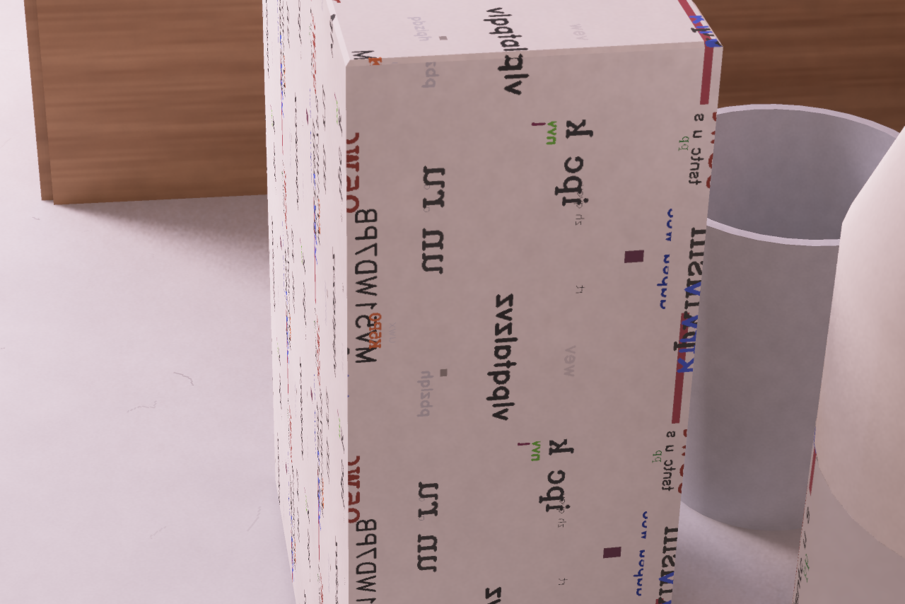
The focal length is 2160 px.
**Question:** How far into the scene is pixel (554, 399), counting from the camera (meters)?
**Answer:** 0.386

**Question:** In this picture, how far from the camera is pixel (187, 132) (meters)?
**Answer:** 0.704

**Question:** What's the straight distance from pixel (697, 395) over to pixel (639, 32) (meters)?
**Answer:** 0.208

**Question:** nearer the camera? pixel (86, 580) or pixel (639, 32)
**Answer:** pixel (639, 32)

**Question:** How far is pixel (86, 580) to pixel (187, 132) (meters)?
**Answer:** 0.203

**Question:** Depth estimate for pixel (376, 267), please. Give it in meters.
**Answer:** 0.365

